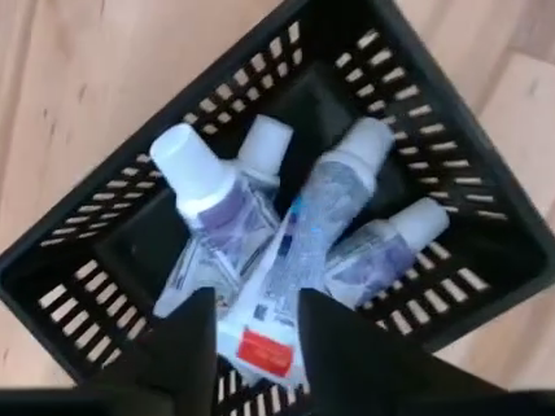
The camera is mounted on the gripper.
Q1. Suppose the left side of the image were blacked out. Would the part of the black basket at (62, 280) be hidden?
A1. yes

Q2. The black basket at (62, 280) gets reached by a sideways scan starting at the image centre if the scan goes which way, right or left?
A2. left

